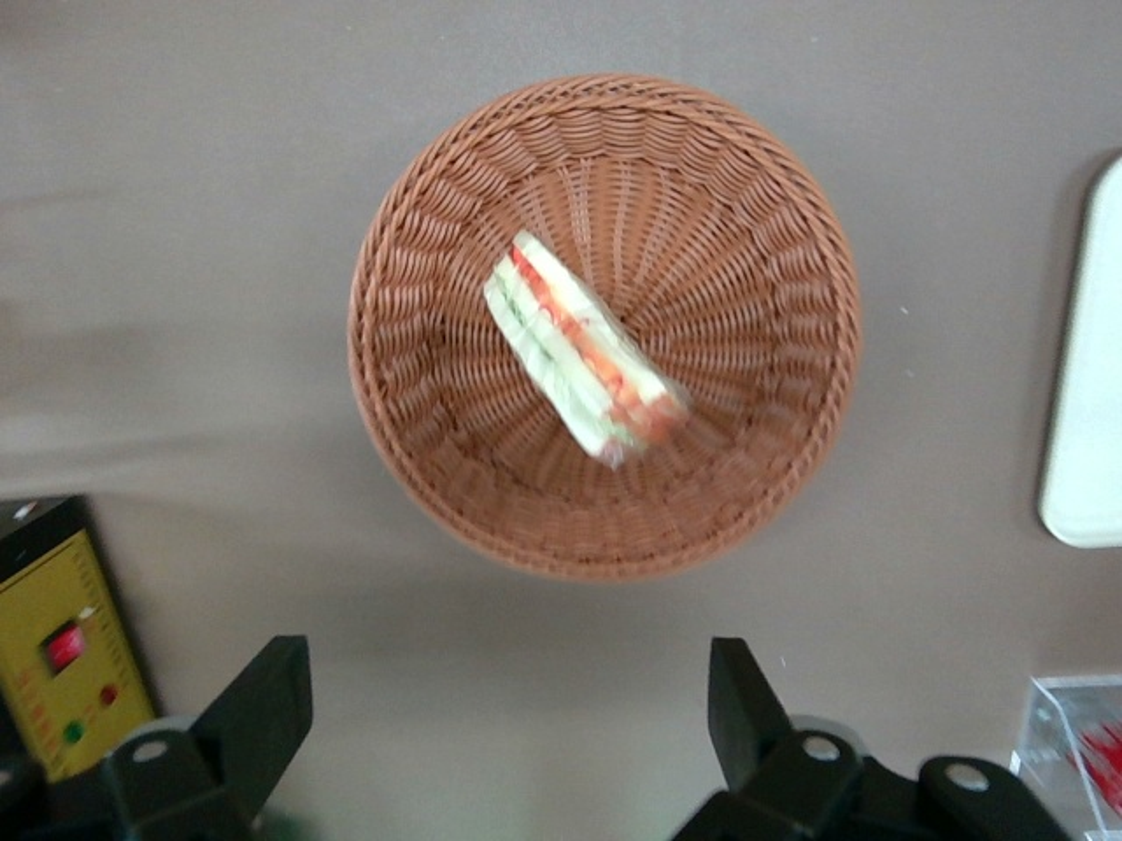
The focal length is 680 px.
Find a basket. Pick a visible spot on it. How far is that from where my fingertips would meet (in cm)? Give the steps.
Where the fingertips would meet: pixel (515, 647), depth: about 16.3 cm
Basket: pixel (663, 197), depth: about 40.2 cm
Ahead = object depth - fingertip depth = 40.2 - 16.3 = 23.9 cm
Right of the fingertips: about 7.0 cm
Down from the fingertips: about -19.0 cm
Distance = sqrt(ahead^2 + right^2 + down^2) = sqrt(23.9^2 + 7.0^2 + (-19.0)^2) = 31.3 cm
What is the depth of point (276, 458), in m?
0.473
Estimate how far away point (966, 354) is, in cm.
44.5
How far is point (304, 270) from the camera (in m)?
0.431
